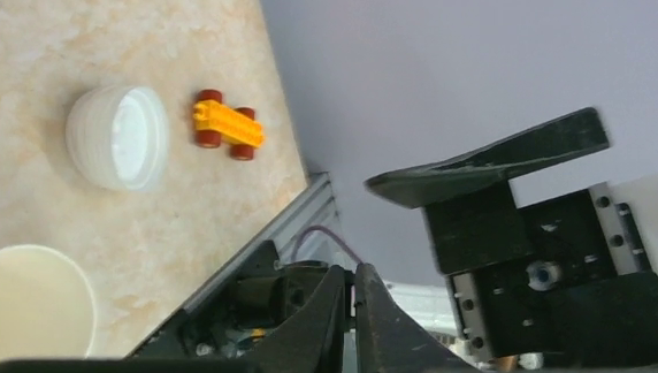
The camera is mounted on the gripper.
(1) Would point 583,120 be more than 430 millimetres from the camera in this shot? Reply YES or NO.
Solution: NO
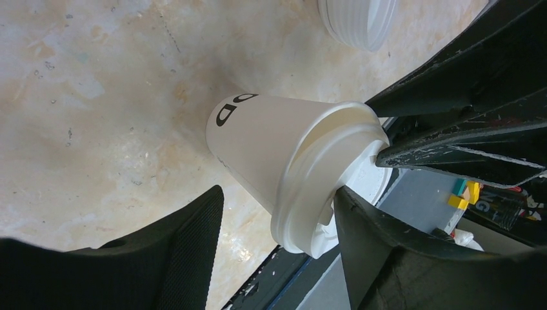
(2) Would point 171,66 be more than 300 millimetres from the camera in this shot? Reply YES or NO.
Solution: NO
